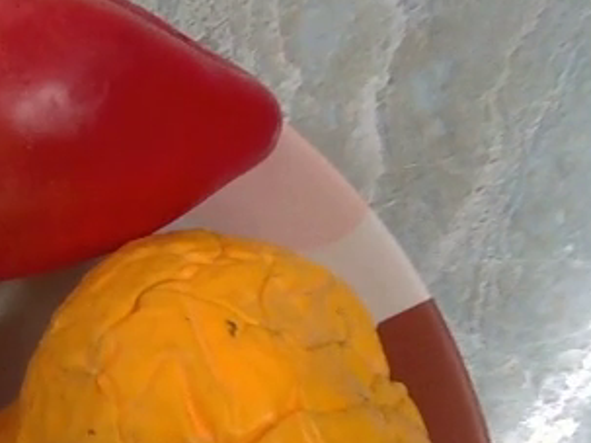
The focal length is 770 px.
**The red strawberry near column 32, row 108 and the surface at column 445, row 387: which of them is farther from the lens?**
surface at column 445, row 387

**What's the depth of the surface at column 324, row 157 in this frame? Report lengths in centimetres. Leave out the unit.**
16.8

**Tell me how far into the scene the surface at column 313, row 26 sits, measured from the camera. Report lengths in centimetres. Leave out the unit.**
17.2

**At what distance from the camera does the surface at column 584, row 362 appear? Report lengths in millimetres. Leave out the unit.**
164

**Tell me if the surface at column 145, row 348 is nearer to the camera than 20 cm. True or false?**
true

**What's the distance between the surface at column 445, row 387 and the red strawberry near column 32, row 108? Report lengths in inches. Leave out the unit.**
3.8

